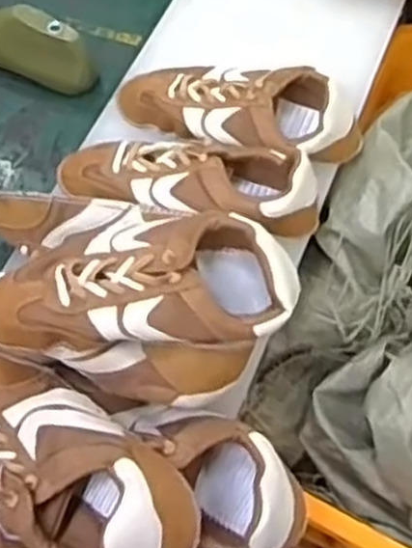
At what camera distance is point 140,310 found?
1.822 ft

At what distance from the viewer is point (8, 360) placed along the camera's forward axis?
624 millimetres

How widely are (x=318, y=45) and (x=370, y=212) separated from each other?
0.733 ft

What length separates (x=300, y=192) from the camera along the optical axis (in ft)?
2.196

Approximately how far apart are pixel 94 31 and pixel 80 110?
12.3cm

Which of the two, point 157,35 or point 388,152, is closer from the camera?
point 388,152

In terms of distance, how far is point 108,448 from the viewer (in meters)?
0.553

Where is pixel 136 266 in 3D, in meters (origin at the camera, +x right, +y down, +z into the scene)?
(-0.051, -0.006, 0.569)

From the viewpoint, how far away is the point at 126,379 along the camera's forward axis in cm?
59.8

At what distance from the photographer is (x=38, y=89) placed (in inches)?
34.16

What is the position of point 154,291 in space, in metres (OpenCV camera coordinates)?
(-0.037, 0.012, 0.560)

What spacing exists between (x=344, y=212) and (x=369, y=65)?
185 millimetres

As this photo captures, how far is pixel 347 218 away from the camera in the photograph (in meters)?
0.759

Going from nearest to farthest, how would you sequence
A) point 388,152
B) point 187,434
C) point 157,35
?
point 187,434
point 388,152
point 157,35

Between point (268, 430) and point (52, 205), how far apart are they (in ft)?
1.061

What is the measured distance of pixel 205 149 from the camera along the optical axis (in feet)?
2.230

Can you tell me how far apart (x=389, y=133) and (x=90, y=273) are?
0.378 m

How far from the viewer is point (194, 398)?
1.956 feet

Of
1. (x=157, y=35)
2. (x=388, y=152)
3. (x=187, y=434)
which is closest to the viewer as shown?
(x=187, y=434)

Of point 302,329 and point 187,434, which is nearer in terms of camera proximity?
point 187,434

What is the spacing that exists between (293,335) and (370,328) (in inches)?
2.84

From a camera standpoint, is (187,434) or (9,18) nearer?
(187,434)

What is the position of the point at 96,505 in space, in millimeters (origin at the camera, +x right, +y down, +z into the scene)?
(-81, 165, 591)
